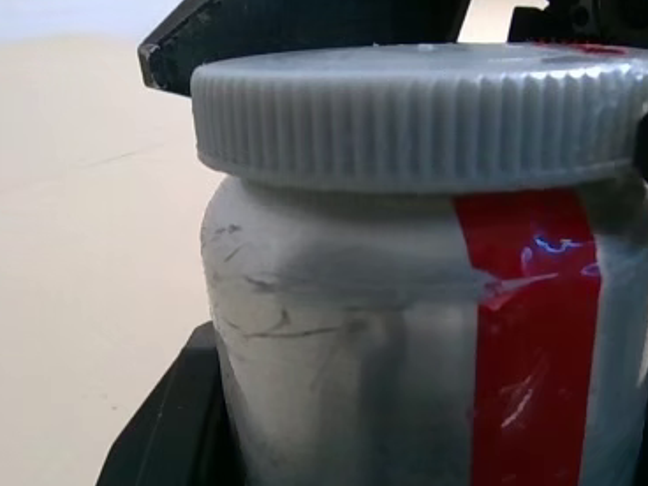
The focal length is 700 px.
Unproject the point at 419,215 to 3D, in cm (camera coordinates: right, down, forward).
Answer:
(0.9, -0.3, 6.7)

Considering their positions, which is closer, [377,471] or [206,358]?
[377,471]

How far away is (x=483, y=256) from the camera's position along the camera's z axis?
0.213ft

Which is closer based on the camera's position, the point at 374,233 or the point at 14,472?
the point at 374,233

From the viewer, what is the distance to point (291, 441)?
0.077 m

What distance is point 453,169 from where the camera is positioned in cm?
6.4

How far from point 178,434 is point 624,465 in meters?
0.054

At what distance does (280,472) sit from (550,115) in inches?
1.93

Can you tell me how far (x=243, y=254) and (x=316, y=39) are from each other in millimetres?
74

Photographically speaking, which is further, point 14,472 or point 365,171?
point 14,472

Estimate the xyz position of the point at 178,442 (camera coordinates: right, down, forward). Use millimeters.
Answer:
(-18, 25, 85)

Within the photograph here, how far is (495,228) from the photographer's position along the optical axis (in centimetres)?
6.6

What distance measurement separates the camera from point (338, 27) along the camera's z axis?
0.455 ft

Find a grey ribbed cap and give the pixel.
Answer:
(432, 106)

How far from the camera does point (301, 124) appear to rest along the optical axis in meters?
0.067

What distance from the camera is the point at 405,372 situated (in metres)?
0.068

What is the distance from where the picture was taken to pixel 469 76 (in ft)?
0.202
